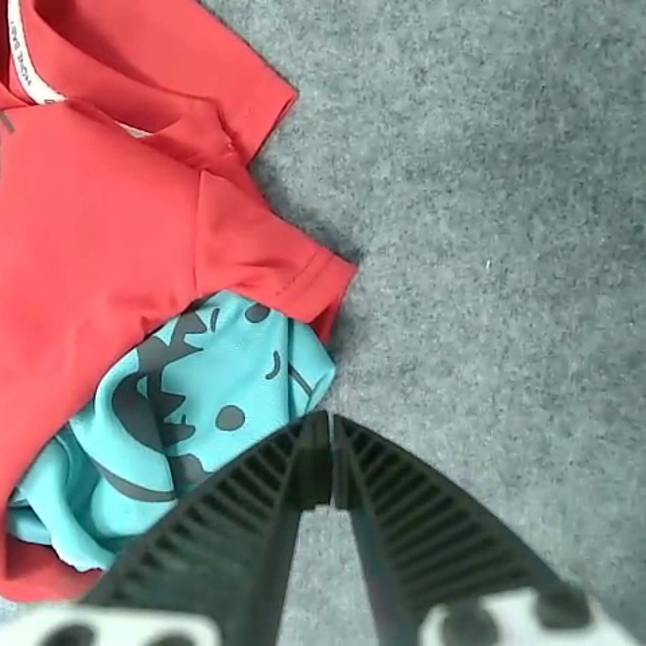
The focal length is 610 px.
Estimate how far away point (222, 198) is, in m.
0.218
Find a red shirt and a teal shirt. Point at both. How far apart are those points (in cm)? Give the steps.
Red shirt: at (88, 257), depth ≈ 21.2 cm
Teal shirt: at (195, 419), depth ≈ 22.0 cm
Difference in the image plane ≈ 6.7 cm
Depth difference = 22.0 - 21.2 = 0.8 cm
Total distance = sqrt(difference in the image plane^2 + depth difference^2) = sqrt(6.7^2 + 0.8^2) = 6.7 cm
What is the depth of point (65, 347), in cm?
20.8
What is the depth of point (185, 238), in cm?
21.2
